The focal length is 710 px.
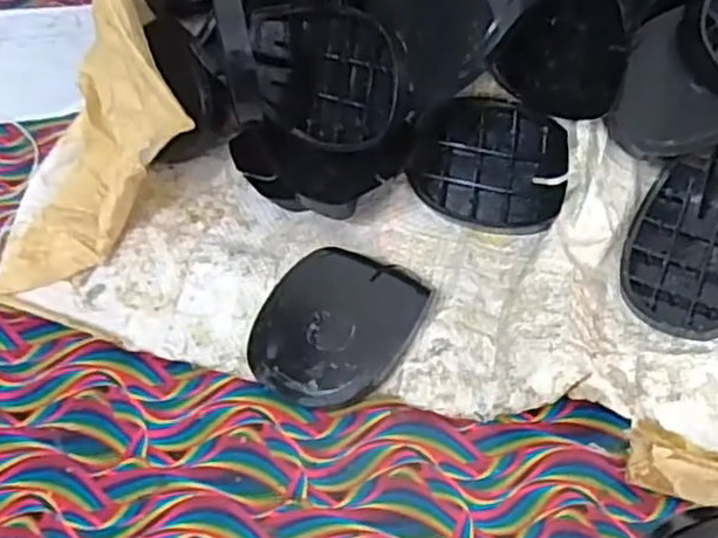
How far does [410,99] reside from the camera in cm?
45.9

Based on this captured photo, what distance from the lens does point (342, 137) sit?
19.23 inches

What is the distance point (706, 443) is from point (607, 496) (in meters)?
0.07

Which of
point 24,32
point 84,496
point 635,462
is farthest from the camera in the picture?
point 24,32

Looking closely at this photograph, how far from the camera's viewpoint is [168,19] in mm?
585

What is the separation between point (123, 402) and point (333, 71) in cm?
25.3

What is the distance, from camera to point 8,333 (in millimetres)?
498

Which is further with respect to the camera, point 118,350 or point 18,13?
point 18,13

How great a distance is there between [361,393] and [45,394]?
199 mm

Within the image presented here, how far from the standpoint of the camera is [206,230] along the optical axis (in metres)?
0.52

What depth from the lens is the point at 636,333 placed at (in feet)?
1.43

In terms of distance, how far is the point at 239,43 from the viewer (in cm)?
44.5

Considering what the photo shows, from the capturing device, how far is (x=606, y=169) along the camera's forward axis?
47.6 cm

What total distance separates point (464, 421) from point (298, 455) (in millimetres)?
102

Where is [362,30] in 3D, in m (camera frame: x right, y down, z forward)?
(0.005, -0.150, 0.478)

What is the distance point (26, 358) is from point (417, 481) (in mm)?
264

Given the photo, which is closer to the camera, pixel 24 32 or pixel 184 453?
pixel 184 453

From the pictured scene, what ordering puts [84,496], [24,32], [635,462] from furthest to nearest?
[24,32], [84,496], [635,462]

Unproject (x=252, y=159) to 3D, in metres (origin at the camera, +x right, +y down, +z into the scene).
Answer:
(-0.073, -0.076, 0.534)

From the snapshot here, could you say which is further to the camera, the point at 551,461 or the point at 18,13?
the point at 18,13

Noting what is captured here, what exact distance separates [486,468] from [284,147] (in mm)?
270

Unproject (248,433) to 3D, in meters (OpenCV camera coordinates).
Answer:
(-0.065, 0.101, 0.438)

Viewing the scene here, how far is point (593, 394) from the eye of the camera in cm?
39.6
